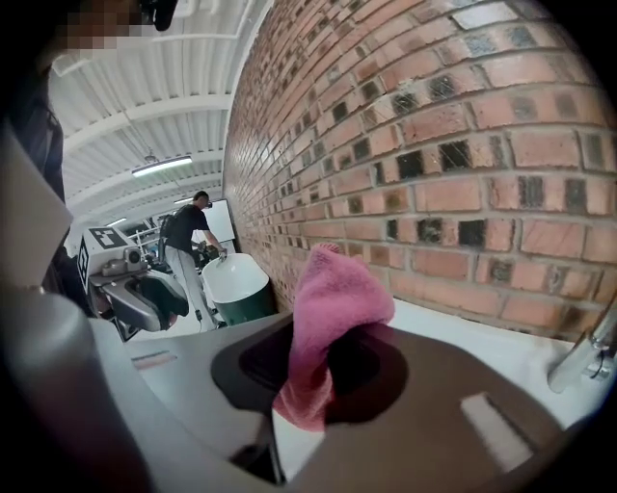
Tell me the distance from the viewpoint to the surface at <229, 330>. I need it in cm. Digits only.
6.9
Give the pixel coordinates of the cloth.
<333, 326>
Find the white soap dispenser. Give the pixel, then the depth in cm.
No white soap dispenser in this image
